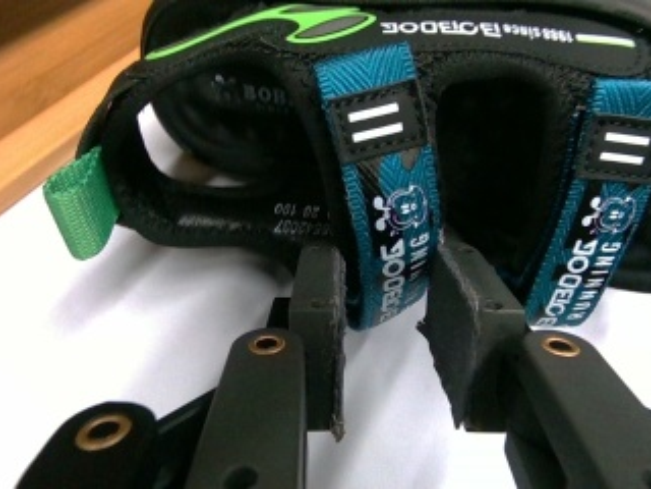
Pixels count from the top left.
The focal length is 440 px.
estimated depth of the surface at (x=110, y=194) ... 11.0 centimetres
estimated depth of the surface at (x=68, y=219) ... 9.7 centimetres
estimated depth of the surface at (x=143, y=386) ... 14.1 centimetres
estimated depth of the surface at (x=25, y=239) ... 16.6 centimetres
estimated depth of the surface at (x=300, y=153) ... 12.6 centimetres
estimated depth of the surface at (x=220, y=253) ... 16.5 centimetres
